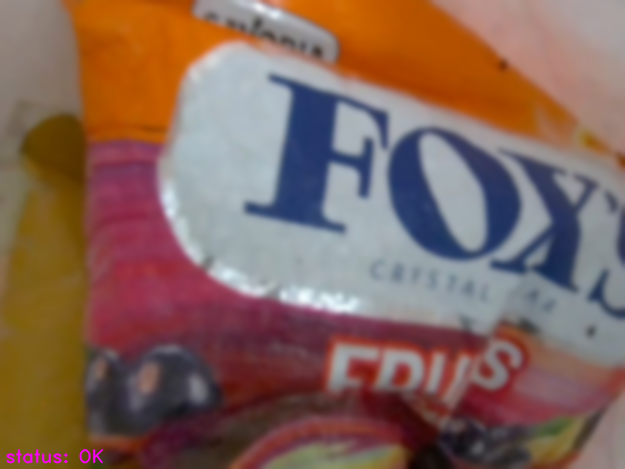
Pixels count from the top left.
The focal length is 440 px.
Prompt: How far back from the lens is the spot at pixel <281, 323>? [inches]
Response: 2.4

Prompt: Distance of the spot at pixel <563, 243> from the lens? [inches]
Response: 2.8

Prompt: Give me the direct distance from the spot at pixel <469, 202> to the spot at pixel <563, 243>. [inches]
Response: 0.7

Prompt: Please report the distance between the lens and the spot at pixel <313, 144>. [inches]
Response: 2.4

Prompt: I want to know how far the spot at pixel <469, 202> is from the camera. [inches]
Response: 2.6

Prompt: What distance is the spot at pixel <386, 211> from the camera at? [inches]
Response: 2.5

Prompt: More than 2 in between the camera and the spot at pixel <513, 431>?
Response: Yes

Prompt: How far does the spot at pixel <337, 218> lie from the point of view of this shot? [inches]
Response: 2.4

